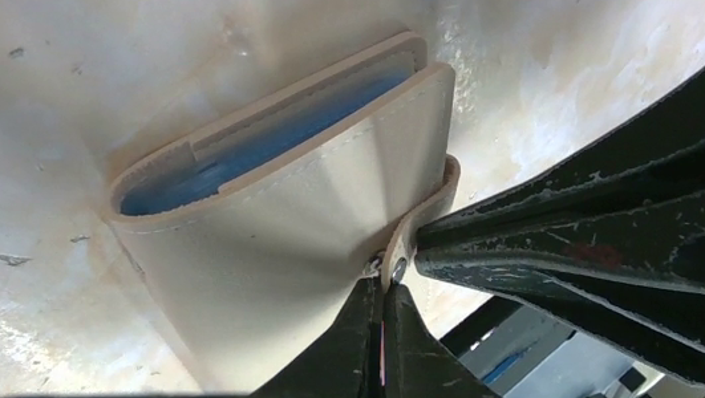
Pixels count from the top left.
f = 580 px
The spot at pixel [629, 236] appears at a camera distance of 0.101 m.
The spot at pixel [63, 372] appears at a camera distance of 0.132 m.
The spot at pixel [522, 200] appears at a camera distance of 0.126 m.
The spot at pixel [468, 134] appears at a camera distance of 0.172 m.
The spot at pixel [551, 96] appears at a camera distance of 0.188 m.
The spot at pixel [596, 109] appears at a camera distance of 0.216 m.
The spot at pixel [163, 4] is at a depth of 0.095 m.
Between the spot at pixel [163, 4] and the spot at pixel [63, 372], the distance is 0.087 m.
